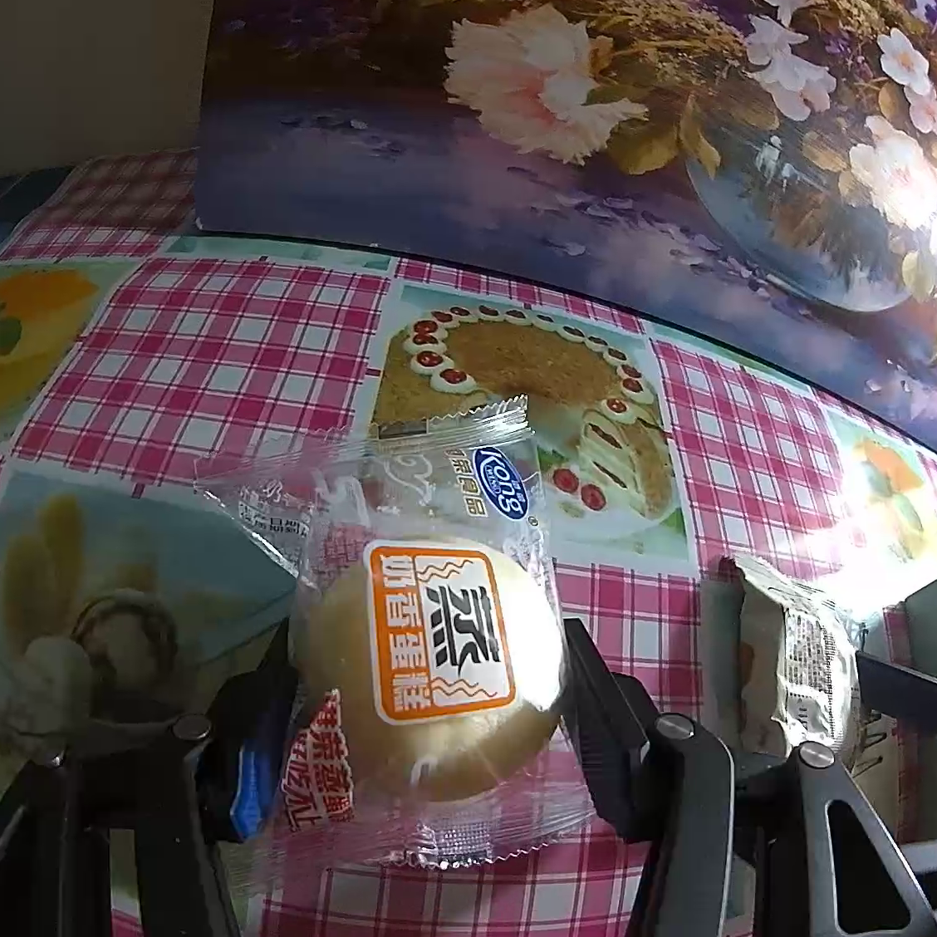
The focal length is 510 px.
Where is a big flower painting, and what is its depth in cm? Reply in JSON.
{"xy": [777, 143], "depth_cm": 15.3}
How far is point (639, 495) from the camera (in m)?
0.170
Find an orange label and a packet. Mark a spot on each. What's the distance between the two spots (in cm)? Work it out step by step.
Orange label: at (436, 619), depth ≈ 8.4 cm
Packet: at (431, 750), depth ≈ 7.8 cm
Difference in the image plane ≈ 2.2 cm
Depth difference = 8.4 - 7.8 = 0.6 cm
Distance = √(difference in the image plane² + depth difference²) = √(2.2² + 0.6²) = 2.3 cm
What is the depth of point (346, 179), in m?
0.196
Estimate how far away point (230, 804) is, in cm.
6.1
